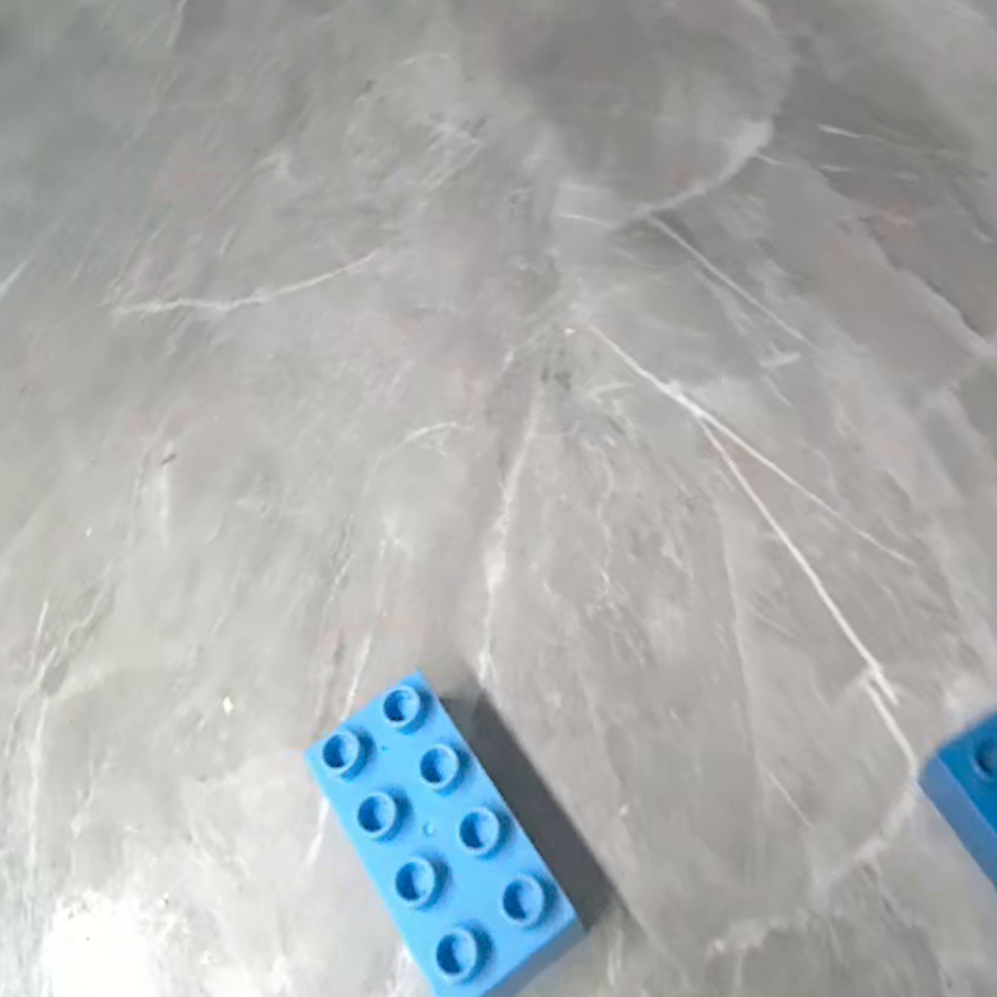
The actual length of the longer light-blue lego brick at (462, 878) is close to 6 cm.
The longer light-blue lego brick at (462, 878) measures 3 cm across.
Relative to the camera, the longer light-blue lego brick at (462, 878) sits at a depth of 21 cm.
